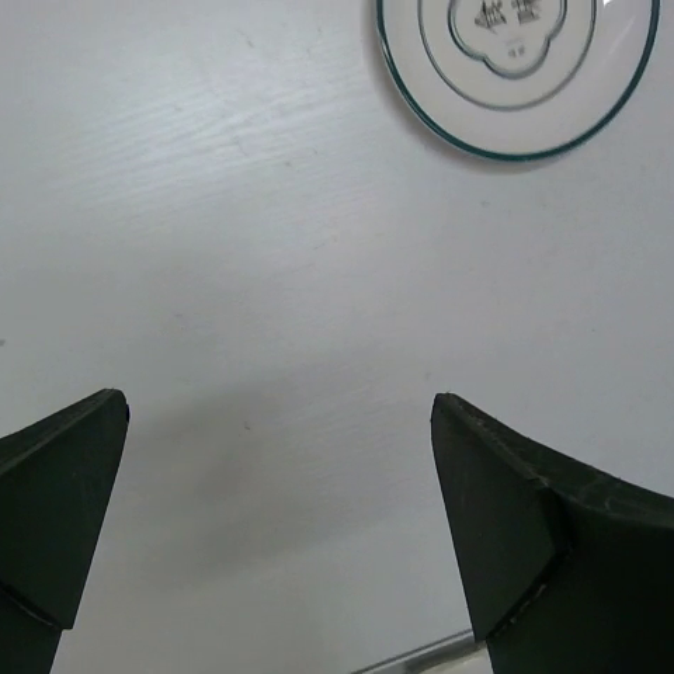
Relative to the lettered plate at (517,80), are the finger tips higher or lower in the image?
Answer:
lower
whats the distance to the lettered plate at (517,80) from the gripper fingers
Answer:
303mm
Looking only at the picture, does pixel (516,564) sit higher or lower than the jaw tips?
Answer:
lower
